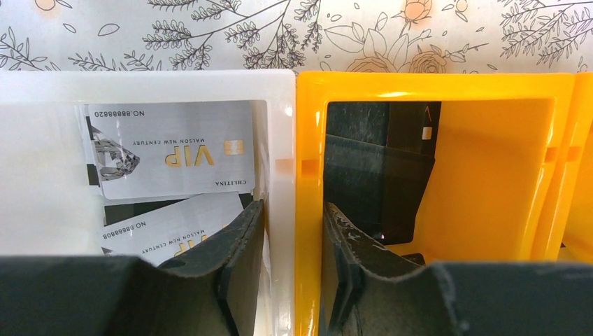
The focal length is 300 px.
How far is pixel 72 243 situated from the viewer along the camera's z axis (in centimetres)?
17.9

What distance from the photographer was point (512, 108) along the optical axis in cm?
14.6

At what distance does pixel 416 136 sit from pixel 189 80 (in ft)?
0.492

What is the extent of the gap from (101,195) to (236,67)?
0.110 metres

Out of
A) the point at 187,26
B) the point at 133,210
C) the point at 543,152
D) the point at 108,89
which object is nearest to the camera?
the point at 108,89

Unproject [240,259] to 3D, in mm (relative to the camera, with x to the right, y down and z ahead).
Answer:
(-15, 23, 78)

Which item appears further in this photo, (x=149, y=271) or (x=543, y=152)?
(x=543, y=152)

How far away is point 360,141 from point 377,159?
1.7 centimetres

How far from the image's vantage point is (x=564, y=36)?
20.0 centimetres

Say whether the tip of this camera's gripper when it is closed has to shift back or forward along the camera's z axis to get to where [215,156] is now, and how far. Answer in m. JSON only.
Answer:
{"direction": "forward", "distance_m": 0.030}

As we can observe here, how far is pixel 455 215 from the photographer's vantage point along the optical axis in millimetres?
189

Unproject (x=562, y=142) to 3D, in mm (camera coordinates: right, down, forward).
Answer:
(118, -13, 133)

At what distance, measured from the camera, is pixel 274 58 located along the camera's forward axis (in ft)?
0.550

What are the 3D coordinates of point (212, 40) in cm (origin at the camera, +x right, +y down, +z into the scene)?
(-4.5, -7.0, 16.0)

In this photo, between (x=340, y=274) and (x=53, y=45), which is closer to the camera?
(x=340, y=274)

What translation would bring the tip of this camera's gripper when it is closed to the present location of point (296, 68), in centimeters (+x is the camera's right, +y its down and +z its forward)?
(0.2, -7.7, 2.2)

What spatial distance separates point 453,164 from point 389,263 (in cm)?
14.0

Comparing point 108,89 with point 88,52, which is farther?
point 88,52

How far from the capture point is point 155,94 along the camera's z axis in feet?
0.333

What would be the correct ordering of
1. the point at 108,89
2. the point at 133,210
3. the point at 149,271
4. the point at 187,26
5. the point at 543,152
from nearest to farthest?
1. the point at 149,271
2. the point at 108,89
3. the point at 543,152
4. the point at 187,26
5. the point at 133,210

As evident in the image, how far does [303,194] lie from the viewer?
0.389 feet

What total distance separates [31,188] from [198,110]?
10.0 centimetres

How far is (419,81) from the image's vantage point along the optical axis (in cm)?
11.4

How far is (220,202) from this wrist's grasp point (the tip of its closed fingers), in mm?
58

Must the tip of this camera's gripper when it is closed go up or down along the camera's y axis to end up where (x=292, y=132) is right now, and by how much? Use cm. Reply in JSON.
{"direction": "up", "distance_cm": 3.3}

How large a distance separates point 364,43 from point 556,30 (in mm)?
136

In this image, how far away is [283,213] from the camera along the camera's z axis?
0.119m
